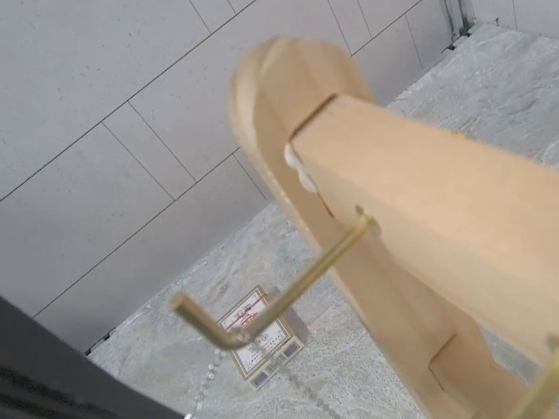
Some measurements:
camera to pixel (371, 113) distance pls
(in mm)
Approximately 83 millimetres
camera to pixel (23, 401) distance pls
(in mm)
Approximately 79 millimetres
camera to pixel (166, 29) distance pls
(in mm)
Approximately 565 millimetres
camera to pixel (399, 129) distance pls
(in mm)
Approximately 76 millimetres
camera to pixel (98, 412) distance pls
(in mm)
Approximately 80 millimetres
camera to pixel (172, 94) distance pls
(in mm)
Approximately 592 millimetres
